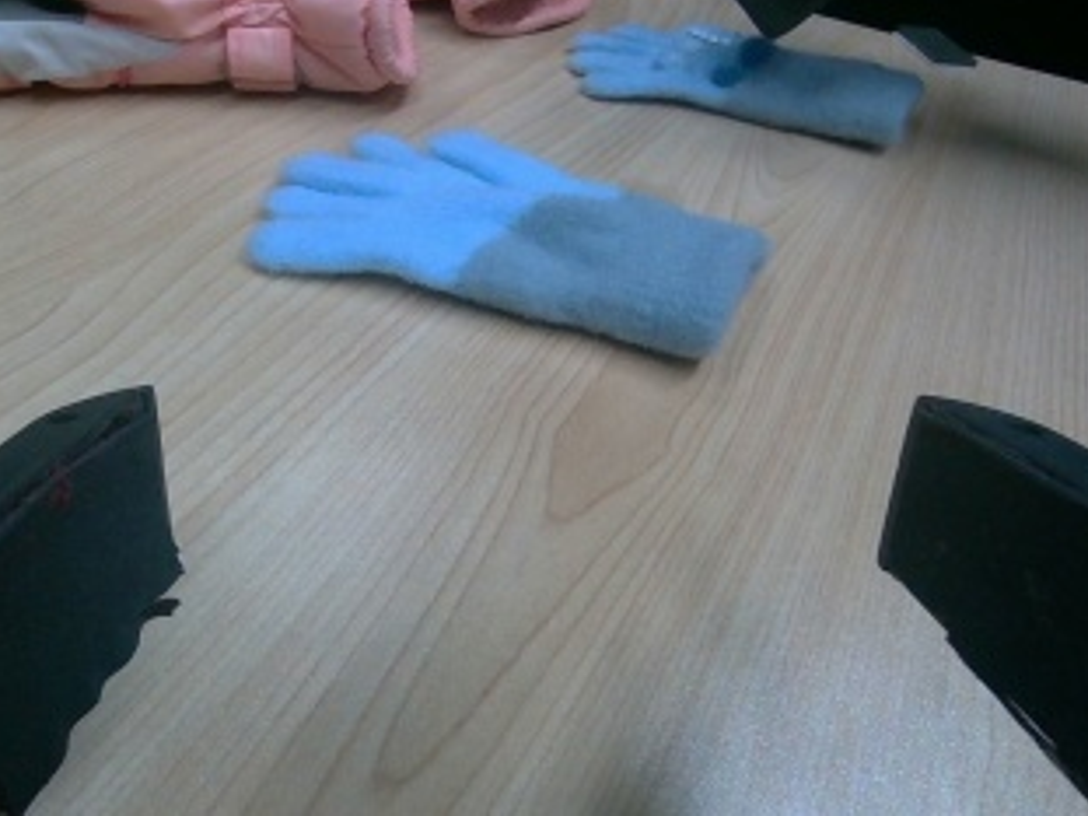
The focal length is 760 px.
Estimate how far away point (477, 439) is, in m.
0.165
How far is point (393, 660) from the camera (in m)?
0.128
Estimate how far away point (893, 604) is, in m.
0.144
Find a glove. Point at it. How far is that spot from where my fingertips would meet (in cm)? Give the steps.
Where the fingertips would meet: pixel (519, 446), depth: about 11.4 cm
Glove: pixel (463, 218), depth: about 20.6 cm
Forward = object depth - fingertip depth = 20.6 - 11.4 = 9.2 cm
Right of the fingertips: about -0.7 cm
Down from the fingertips: about -5.6 cm
Straight-line distance = sqrt(forward^2 + right^2 + down^2) = sqrt(9.2^2 + (-0.7)^2 + (-5.6)^2) = 10.8 cm
